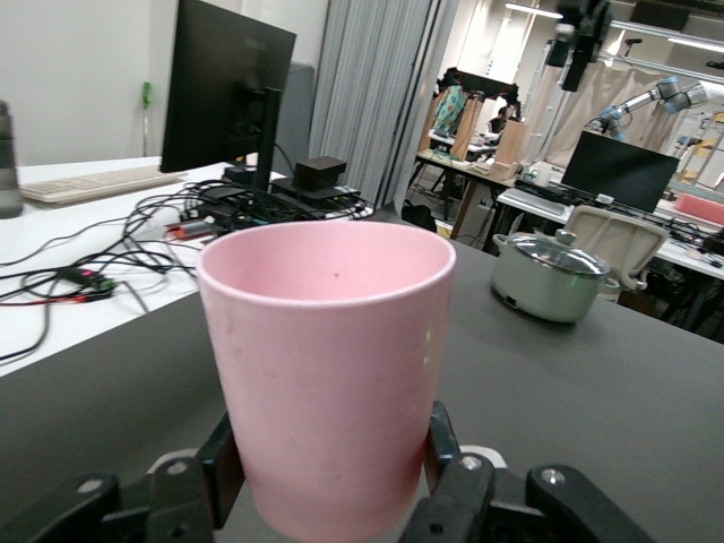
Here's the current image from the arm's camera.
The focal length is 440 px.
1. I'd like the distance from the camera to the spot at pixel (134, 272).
78.7 cm
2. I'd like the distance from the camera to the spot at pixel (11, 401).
48.7 cm
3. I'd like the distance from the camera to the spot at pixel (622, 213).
240.2 cm
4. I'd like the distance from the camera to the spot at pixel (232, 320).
9.8 cm
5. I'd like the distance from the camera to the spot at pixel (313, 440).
11.0 cm
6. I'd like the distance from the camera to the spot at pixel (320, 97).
263.0 cm
